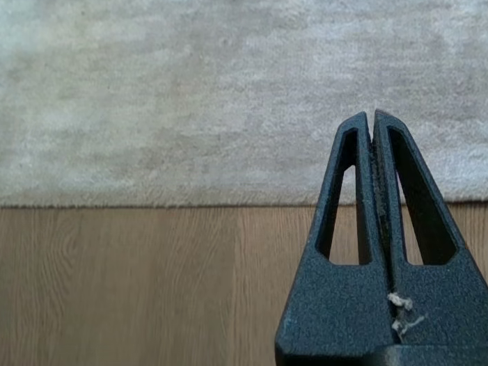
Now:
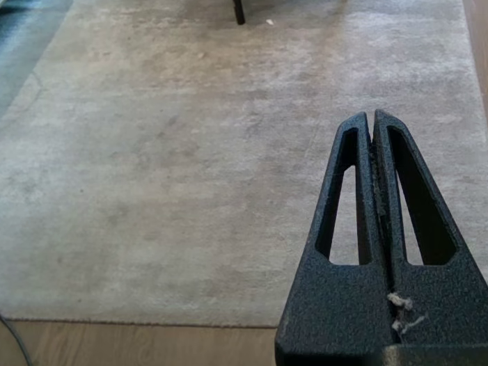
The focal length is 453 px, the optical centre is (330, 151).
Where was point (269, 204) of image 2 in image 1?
[221, 45]
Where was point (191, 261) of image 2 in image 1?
[121, 125]
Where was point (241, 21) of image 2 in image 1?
out of view
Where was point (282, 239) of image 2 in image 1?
[242, 91]
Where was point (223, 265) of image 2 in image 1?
[164, 128]
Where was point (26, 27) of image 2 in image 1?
out of view
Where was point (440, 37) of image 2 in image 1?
out of view
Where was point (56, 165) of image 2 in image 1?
out of view
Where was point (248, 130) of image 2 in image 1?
out of view
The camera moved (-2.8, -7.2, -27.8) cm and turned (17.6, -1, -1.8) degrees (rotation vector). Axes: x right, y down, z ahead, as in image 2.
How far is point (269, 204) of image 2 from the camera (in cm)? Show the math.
Same point in image 1: (221, 45)
Lens distortion: small
Corrected for the turn = (221, 45) rotated by (-17.6, 1, 1.8) degrees = (233, 183)
Parallax in x = 233 − 269 = -36 px
Pixels from centre = 233 − 330 = -97 px
Depth = (focal length × move right − pixels from centre × move ahead) / parallax = (453 × (-2.8) − (-97) × (-27.8)) / (-36) = (-1268.4 − 2696.6) / (-36) = -3965 / (-36) = 110.1 cm
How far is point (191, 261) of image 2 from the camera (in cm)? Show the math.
Same point in image 1: (121, 125)
Lens distortion: small
Corrected for the turn = (121, 125) rotated by (-17.6, 1, 1.8) degrees = (124, 260)
Parallax in x = 124 − 191 = -67 px
Pixels from centre = 124 − 330 = -206 px
Depth = (focal length × move right − pixels from centre × move ahead) / parallax = (453 × (-2.8) − (-206) × (-27.8)) / (-67) = (-1268.4 − 5726.8) / (-67) = -6995.2 / (-67) = 104.4 cm
